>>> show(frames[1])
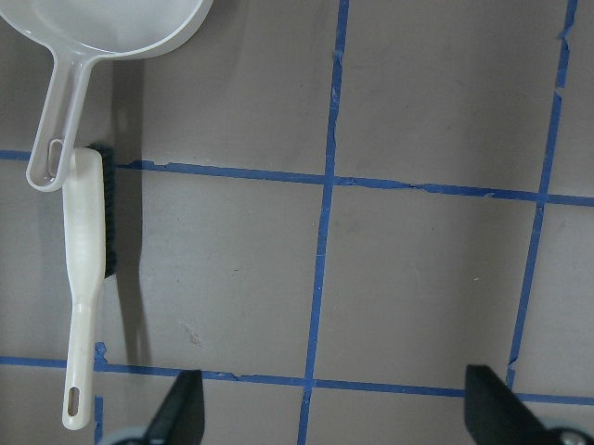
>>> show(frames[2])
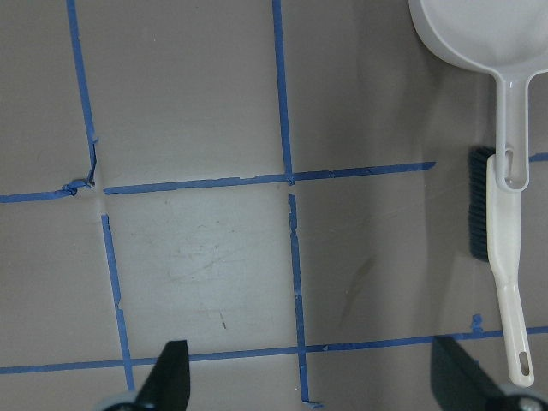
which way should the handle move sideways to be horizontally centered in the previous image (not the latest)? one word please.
Right.

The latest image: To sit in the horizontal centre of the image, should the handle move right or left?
Left.

